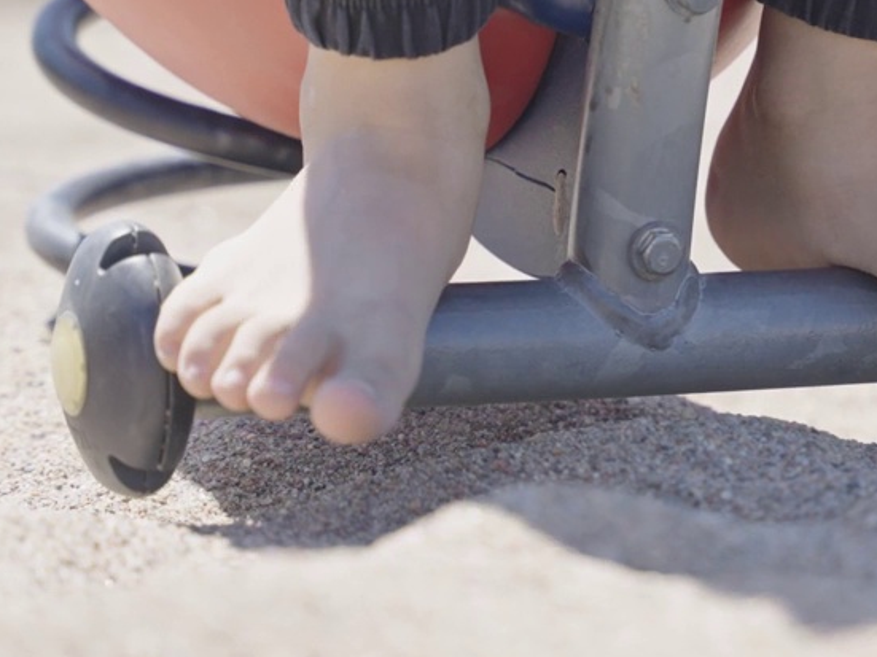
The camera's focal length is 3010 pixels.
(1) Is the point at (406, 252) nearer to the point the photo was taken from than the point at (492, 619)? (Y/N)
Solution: N
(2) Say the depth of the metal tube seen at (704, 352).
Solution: 103.6 cm
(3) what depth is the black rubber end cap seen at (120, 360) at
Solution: 100.5 cm
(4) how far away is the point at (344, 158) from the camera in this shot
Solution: 103.2 cm
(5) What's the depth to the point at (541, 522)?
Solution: 91.2 cm
